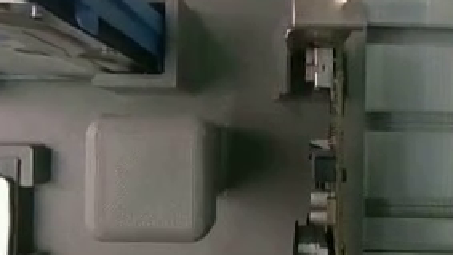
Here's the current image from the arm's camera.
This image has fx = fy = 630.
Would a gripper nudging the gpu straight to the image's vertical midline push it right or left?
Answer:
left
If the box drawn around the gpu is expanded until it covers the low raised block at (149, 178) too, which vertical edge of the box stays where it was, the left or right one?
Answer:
right
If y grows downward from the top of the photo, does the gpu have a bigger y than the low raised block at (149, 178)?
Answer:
yes
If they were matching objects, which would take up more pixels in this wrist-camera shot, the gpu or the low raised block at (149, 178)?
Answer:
the low raised block
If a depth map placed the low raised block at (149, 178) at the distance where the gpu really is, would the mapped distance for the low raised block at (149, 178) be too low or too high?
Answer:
too high
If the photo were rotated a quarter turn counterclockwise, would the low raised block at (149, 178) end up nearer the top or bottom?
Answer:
bottom
